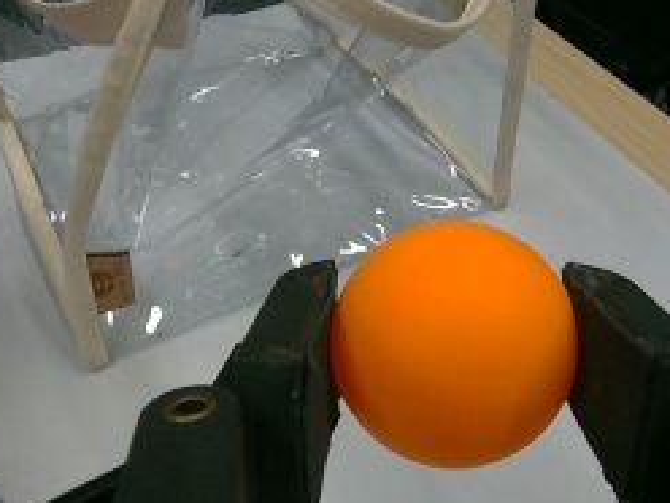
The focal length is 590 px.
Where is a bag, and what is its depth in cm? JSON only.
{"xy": [258, 101], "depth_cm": 41.1}
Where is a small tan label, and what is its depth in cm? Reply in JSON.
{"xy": [109, 266], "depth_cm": 25.6}
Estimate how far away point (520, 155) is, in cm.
40.1
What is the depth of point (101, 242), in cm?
26.1
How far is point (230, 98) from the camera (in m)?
0.409
